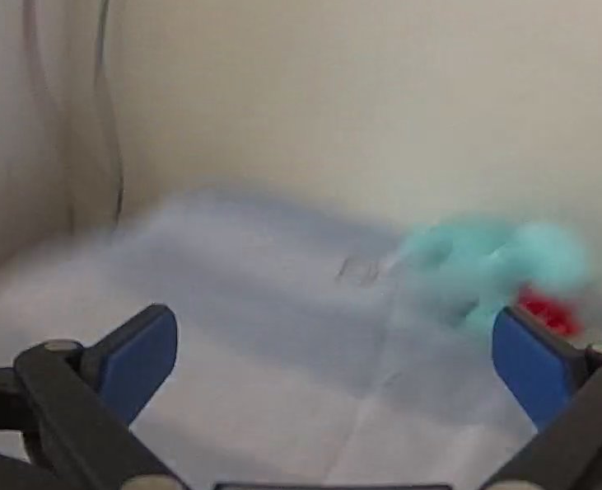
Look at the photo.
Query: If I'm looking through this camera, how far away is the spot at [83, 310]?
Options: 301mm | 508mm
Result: 301mm
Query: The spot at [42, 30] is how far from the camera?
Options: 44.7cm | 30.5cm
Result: 44.7cm
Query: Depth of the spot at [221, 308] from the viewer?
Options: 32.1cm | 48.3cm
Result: 32.1cm
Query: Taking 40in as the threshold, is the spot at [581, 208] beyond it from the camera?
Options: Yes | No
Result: No
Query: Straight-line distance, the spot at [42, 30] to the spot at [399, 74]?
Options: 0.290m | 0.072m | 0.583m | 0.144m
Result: 0.290m
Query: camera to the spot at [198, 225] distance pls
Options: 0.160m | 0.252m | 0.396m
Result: 0.396m
